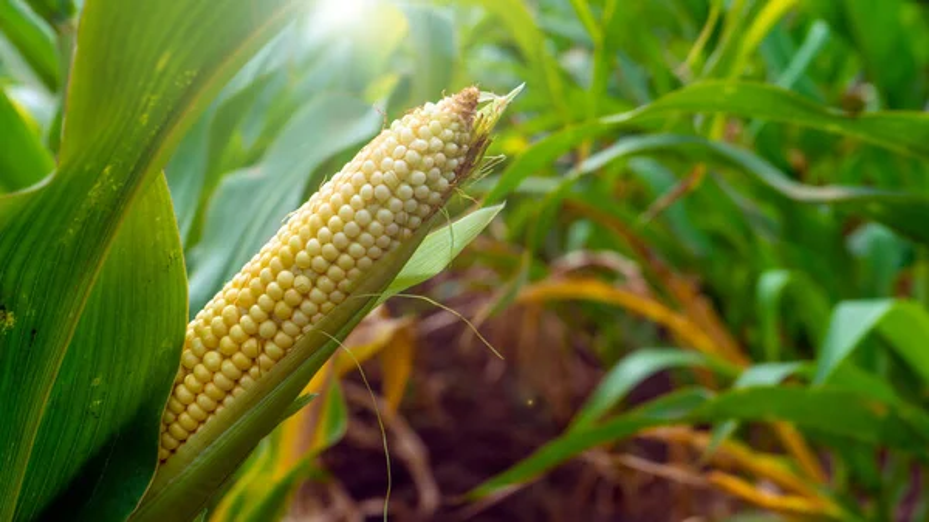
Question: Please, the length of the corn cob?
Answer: 190 mm

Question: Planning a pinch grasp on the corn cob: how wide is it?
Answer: 36 mm

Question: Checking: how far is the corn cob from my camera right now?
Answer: 529 mm

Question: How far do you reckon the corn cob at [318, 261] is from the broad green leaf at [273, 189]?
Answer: 231 mm

